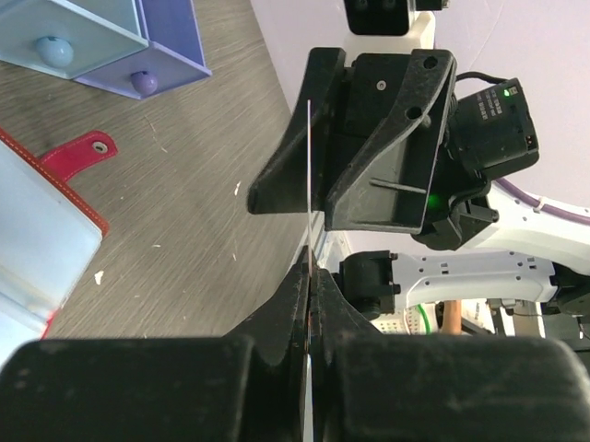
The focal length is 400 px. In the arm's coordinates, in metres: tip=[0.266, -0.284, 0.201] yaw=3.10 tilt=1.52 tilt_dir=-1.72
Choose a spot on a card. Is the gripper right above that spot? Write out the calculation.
Card: at (307, 167)
Spot straight below the gripper: (2, 332)
Error right in the image ≈ 0.025 m
Error up in the image ≈ 0.075 m
Image right, in the arm's axes = (cos(yaw), sin(yaw)) = (cos(3.10), sin(3.10)) = (-0.999, 0.042)
Image up, in the arm's axes = (-sin(yaw), cos(yaw)) = (-0.042, -0.999)
Move = error right · image right + error up · image up = 0.025 · (-0.999, 0.042) + 0.075 · (-0.042, -0.999) = (-0.028, -0.074) m
Target = tip + move = (0.266, -0.284) + (-0.028, -0.074) = (0.238, -0.358) m
Distance to move = √((-0.028)² + (-0.074)²) = 0.079 m
Lined up (within 0.02 m)? 0.079 ≥ 0.02, so no
